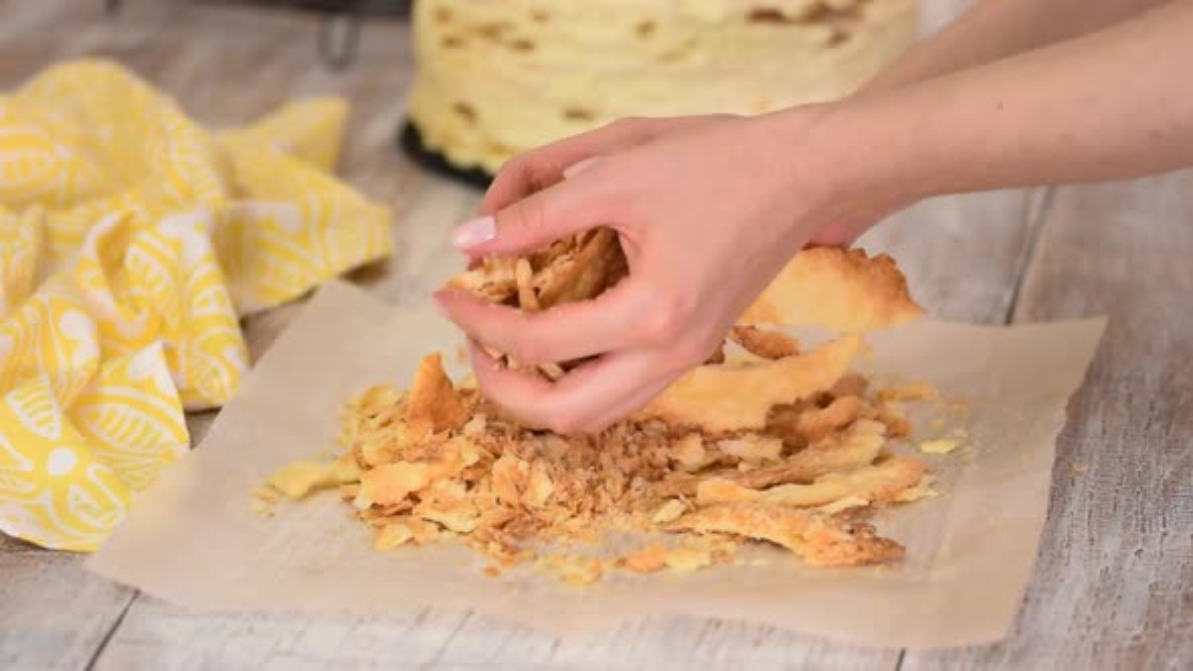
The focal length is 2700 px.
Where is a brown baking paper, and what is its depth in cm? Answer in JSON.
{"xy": [769, 591], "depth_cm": 96.7}
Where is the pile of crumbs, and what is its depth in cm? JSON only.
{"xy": [637, 467], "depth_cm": 104.9}
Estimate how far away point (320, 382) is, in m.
1.15
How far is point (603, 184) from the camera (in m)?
0.94
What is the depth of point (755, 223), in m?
0.94
